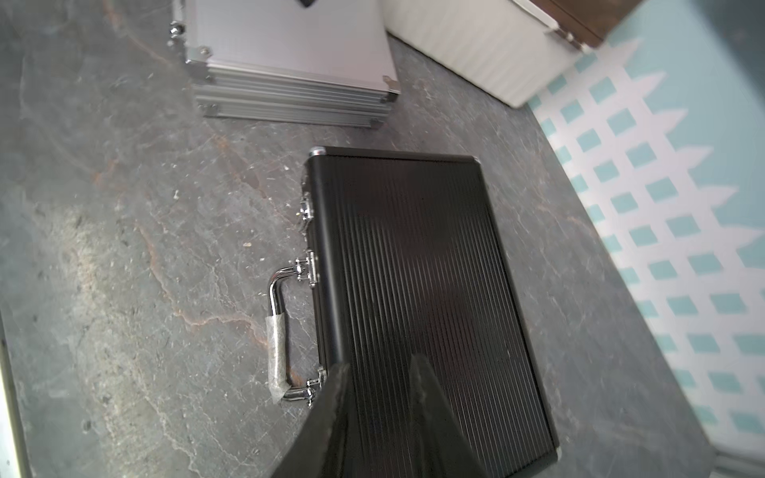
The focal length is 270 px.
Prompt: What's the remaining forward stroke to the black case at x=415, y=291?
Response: 0.129 meters

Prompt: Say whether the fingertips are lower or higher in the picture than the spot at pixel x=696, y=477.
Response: higher

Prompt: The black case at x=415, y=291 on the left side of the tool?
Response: no

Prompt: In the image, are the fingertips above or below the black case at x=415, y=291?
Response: below

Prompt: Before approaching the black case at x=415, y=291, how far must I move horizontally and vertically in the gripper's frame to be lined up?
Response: 0.033 meters right, 0.062 meters down

